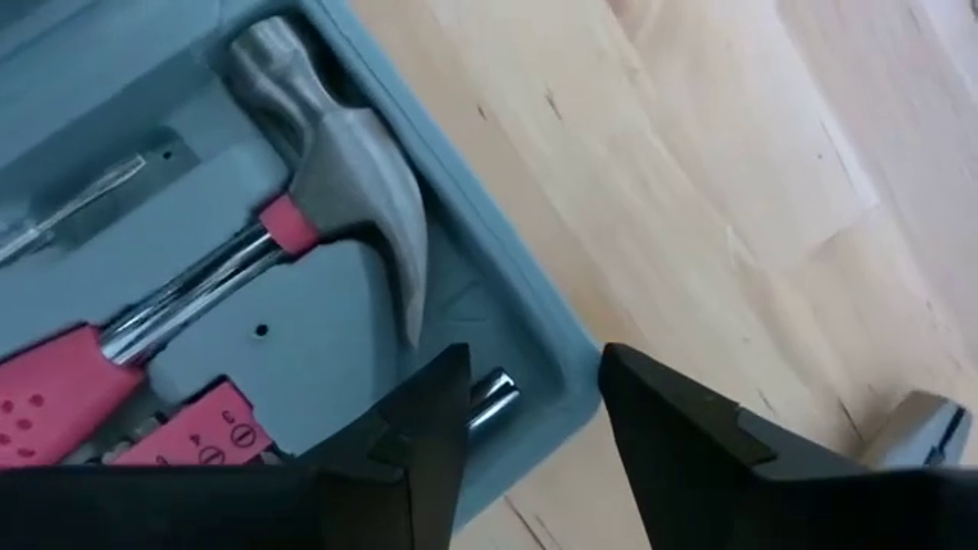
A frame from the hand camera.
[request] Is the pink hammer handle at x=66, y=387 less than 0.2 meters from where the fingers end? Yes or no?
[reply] Yes
